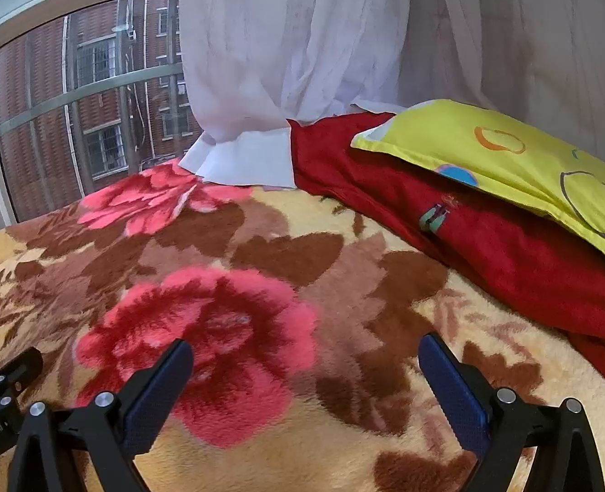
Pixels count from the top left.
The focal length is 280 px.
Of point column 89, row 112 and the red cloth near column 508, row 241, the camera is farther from point column 89, row 112.
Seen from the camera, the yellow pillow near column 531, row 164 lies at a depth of 19.4 cm.
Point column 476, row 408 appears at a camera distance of 5.8 cm.
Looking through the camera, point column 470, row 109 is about 29.4 cm away.
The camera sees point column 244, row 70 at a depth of 32.6 cm.
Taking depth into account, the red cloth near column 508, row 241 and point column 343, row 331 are 17.2 cm apart.
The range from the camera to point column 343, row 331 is 20.4 cm.
